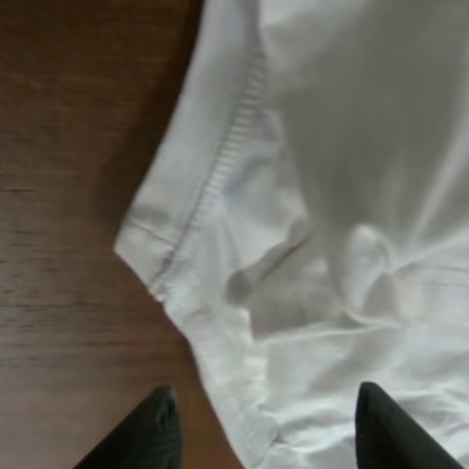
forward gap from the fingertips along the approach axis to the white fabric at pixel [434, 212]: 82 mm
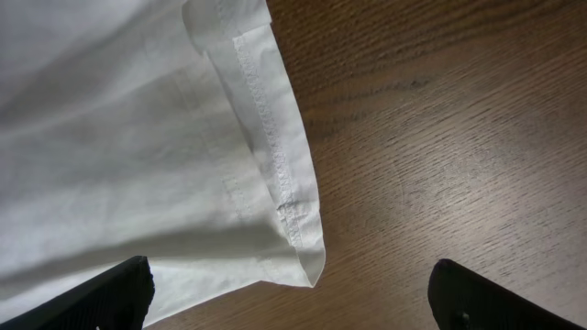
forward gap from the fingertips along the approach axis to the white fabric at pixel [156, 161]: 69 mm
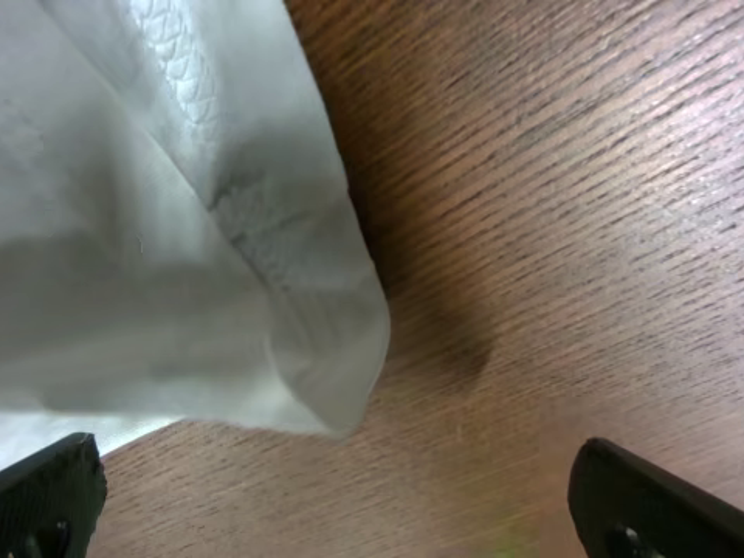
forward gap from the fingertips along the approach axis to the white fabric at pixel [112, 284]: 16 mm
